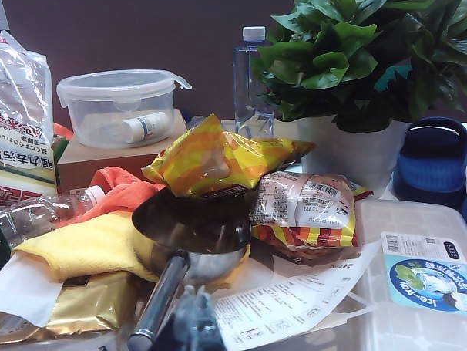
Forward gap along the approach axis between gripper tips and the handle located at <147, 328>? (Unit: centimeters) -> around 6.9 cm
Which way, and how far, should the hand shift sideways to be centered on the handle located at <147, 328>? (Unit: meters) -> 0.040 m to the left
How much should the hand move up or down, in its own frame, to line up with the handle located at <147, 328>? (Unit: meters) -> 0.117 m down
